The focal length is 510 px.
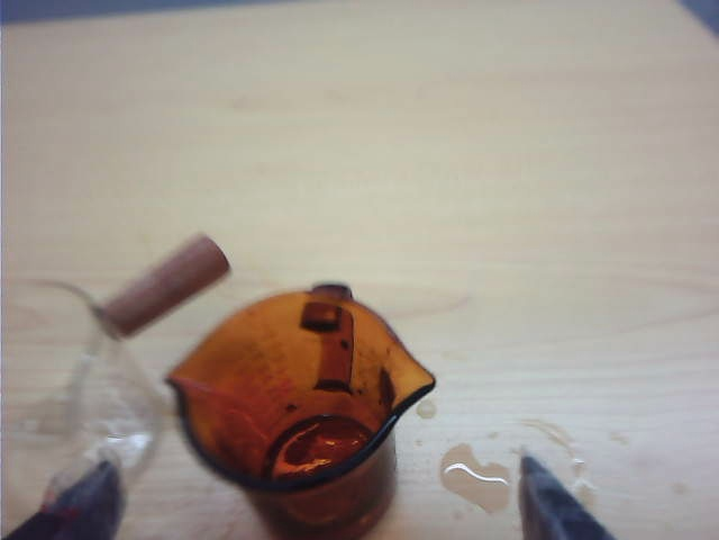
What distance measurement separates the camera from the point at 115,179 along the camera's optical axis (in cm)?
30.2

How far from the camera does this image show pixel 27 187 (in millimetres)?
303

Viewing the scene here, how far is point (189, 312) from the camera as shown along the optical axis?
22.8cm

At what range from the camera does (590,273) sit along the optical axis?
225 millimetres

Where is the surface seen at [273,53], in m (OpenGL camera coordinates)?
(-0.073, 0.169, -0.405)

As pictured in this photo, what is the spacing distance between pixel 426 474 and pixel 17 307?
0.200m

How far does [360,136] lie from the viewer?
314mm

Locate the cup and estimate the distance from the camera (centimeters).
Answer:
[300,415], 18.2 centimeters

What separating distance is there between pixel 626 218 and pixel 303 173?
169 millimetres

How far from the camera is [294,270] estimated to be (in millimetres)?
240

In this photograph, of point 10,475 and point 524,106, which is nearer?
point 10,475

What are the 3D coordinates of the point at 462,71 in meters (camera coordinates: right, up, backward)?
(0.068, 0.138, -0.360)

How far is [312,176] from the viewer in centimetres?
28.9

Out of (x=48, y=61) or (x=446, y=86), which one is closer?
(x=446, y=86)

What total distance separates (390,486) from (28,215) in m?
0.250

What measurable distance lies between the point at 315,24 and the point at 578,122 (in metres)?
0.247

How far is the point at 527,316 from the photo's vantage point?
0.694 ft

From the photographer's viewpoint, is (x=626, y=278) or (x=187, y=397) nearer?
(x=187, y=397)
